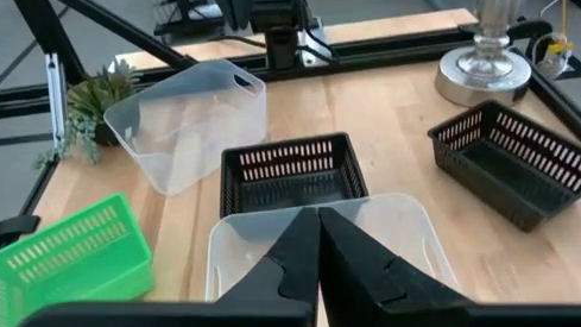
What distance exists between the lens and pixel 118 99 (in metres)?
0.526

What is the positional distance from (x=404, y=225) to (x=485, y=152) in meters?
0.188

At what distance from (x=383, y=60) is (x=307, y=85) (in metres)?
0.136

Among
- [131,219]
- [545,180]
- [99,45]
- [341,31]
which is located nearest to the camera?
[131,219]

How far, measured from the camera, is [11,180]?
5.955 feet

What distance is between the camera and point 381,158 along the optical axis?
0.502 metres

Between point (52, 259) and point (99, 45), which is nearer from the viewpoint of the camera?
point (52, 259)

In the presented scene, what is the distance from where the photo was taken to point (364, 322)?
66mm

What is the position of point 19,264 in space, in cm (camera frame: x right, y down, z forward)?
(-28.8, 10.7, 39.7)

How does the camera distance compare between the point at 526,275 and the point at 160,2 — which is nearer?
the point at 526,275

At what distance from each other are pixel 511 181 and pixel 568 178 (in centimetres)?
5.4

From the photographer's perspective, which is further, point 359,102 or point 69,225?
point 359,102

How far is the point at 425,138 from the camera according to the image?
0.522 meters

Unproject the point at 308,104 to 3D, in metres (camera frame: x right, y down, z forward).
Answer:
(0.027, -0.094, 0.606)

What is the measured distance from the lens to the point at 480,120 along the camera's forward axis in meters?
0.487

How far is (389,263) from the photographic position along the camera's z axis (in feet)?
0.234

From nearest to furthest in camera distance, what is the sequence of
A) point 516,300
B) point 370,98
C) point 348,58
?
point 516,300
point 370,98
point 348,58

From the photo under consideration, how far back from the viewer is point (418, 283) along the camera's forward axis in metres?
0.064

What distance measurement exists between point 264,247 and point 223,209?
6.0 cm

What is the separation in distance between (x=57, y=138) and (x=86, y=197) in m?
0.148

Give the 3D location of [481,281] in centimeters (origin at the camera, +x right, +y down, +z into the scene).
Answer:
(18.1, 11.1, 37.0)

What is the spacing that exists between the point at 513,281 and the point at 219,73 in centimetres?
46.7

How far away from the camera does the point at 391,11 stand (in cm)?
276.3
